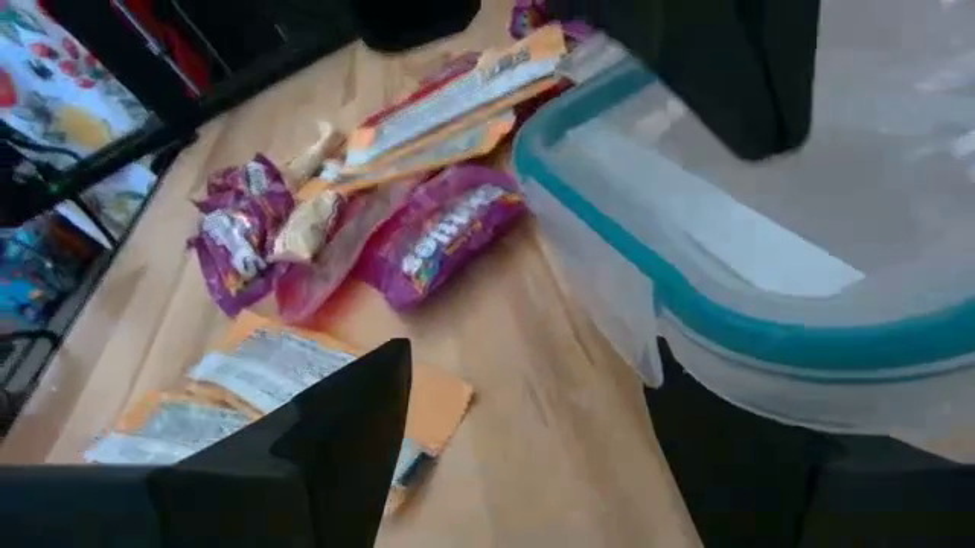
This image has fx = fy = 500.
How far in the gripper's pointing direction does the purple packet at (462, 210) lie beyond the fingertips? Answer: Around 0.128 m forward.
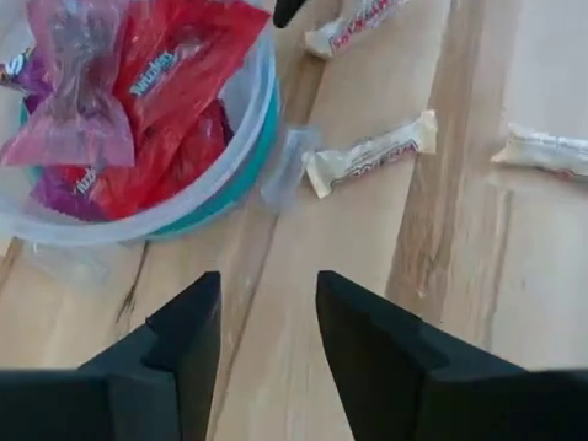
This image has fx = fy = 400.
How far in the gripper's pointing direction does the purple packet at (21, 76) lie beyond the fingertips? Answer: Around 0.122 m forward.
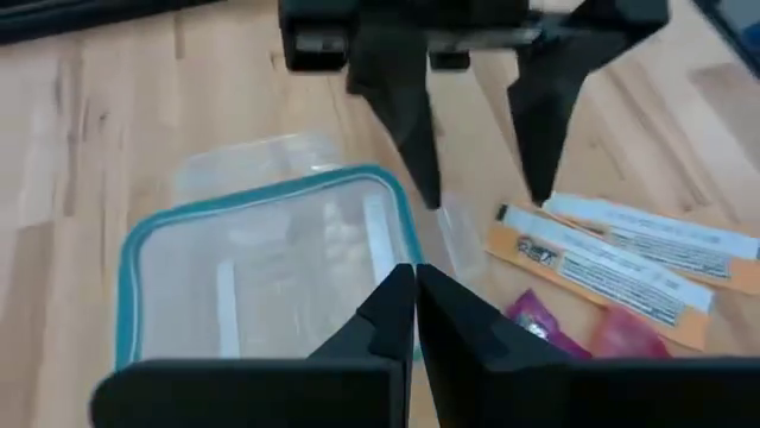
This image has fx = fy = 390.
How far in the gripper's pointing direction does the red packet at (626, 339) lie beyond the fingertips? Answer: Around 0.103 m forward.
